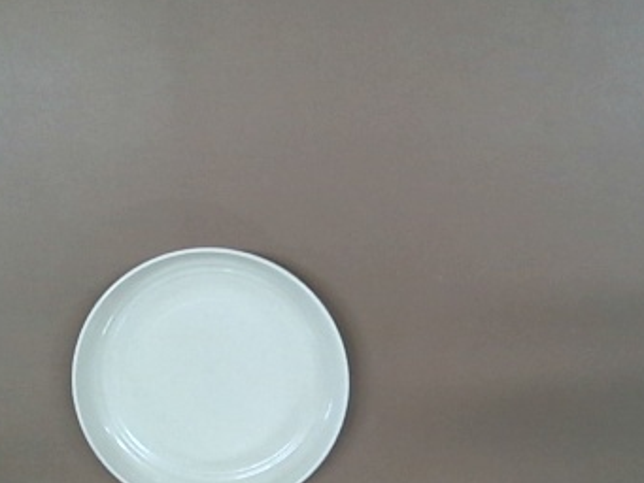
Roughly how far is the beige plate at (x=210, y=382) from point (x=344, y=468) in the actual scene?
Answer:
0.122 m.
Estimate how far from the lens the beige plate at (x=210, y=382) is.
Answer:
0.536 m.
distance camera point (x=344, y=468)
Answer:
0.549 m.
